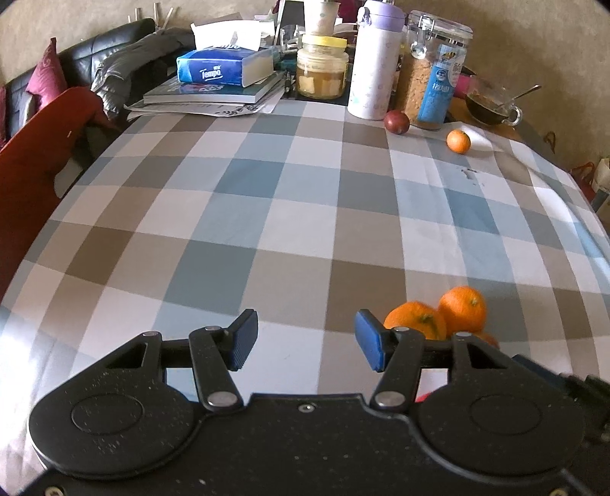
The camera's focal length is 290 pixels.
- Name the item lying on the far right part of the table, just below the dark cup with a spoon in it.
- a small orange fruit
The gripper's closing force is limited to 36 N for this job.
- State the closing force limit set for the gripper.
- 36 N
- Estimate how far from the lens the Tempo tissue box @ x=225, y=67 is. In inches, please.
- Approximately 15.9 inches
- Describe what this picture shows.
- A black two-fingered gripper with blue pads is held over a table with a checked cloth, with fruit nearby and jars, a bottle and tissues at the far end.
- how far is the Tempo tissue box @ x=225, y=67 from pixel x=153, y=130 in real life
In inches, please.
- Approximately 6.5 inches
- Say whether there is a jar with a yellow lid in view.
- Yes, there is a jar with a yellow lid.
